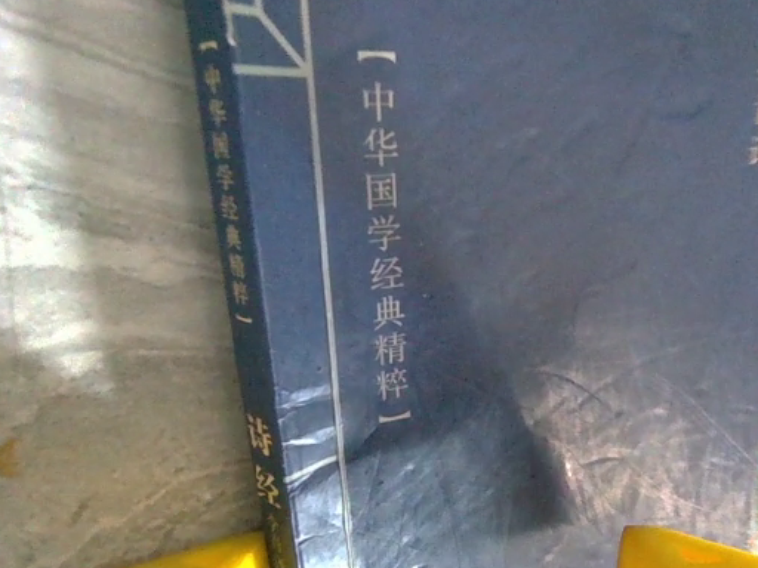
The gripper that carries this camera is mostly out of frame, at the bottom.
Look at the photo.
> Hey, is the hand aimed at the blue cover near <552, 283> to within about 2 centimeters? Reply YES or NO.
NO
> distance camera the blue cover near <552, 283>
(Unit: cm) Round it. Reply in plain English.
It's about 8 centimeters away.
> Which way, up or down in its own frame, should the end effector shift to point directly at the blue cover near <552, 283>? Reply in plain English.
The gripper should go up.
